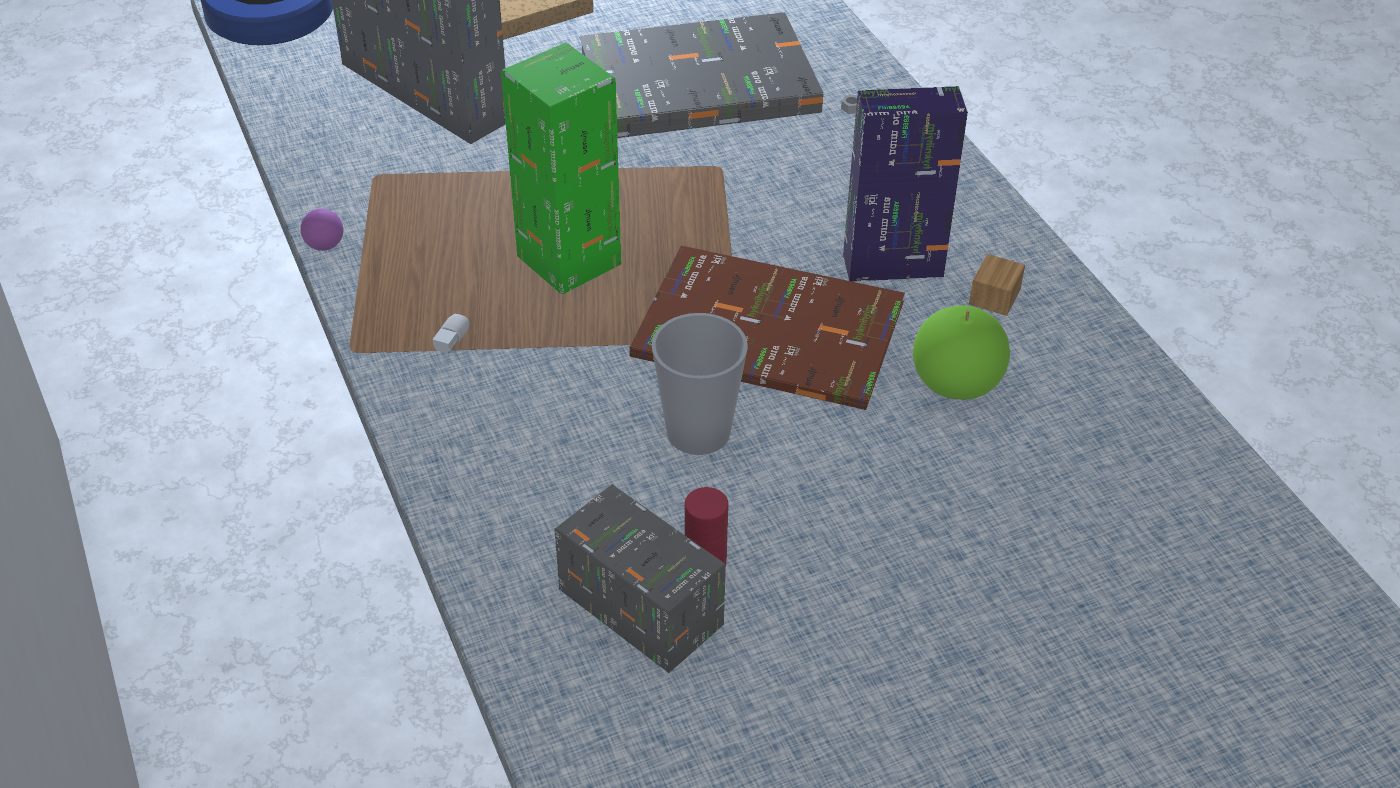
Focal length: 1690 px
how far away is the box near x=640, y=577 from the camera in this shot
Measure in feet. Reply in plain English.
I'd say 4.0 feet.
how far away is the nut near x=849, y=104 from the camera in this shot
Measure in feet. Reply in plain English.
I'd say 5.8 feet.
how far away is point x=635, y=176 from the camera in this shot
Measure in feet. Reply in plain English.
I'd say 5.6 feet.
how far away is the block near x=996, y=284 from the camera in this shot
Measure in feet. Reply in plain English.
I'd say 5.0 feet.
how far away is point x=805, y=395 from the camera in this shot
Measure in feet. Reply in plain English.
I'd say 4.8 feet.
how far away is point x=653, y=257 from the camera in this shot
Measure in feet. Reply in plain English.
I'd say 5.3 feet.
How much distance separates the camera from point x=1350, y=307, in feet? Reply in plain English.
The camera is 8.2 feet from point x=1350, y=307.
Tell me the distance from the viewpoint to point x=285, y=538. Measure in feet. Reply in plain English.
The camera is 7.1 feet from point x=285, y=538.
